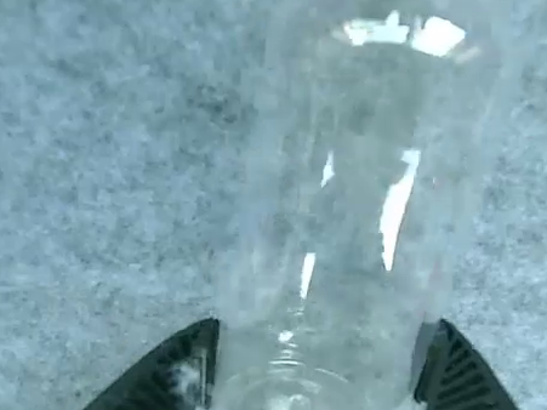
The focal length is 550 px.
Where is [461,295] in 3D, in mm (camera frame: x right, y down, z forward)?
(45, 22, 128)

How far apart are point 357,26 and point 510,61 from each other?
3.2cm

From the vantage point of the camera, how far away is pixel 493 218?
122mm

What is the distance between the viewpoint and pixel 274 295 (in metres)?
0.126

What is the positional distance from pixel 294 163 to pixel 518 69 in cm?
4.9

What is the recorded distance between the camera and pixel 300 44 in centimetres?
11.1

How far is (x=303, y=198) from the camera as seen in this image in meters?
0.122

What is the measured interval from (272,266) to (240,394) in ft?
0.110

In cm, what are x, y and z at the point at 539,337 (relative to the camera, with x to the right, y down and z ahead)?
(6.5, 3.3, 13.1)

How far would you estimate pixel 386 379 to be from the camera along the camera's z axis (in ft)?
0.426

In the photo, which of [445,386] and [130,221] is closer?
[445,386]

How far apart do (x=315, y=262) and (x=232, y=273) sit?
0.021m

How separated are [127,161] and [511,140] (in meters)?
0.083

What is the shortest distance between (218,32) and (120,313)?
0.233 feet

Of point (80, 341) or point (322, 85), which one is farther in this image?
point (80, 341)

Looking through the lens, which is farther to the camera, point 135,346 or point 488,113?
point 135,346

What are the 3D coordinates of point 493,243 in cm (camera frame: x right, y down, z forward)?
(5.0, 0.9, 12.3)

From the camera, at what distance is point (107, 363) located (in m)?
0.141

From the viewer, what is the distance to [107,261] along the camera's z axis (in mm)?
131

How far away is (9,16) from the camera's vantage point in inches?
4.43

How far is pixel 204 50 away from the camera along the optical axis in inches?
4.44
